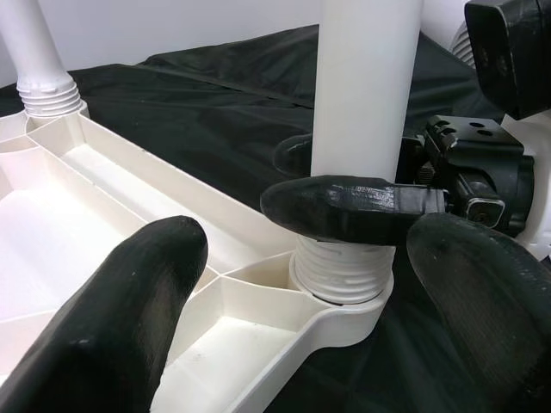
**please estimate depth for pixel (381, 15)
Options: 5.5 centimeters | 3.6 centimeters | 8.3 centimeters | 12.5 centimeters**
12.5 centimeters

**Camera-to-pixel (445, 181) range?
Options: 15.4 centimeters | 33.5 centimeters**
15.4 centimeters

**Based on this photo, what's the distance between pixel (381, 15) and pixel (118, 59)?
Options: 146.9 centimeters | 52.5 centimeters | 31.4 centimeters | 87.8 centimeters**
52.5 centimeters

**i need the depth for pixel (86, 235)
Options: 8.6 centimeters | 14.8 centimeters | 5.0 centimeters | 25.5 centimeters**
25.5 centimeters

**the depth at pixel (424, 368)?
Options: 43.8 centimeters | 28.6 centimeters | 18.7 centimeters**
18.7 centimeters

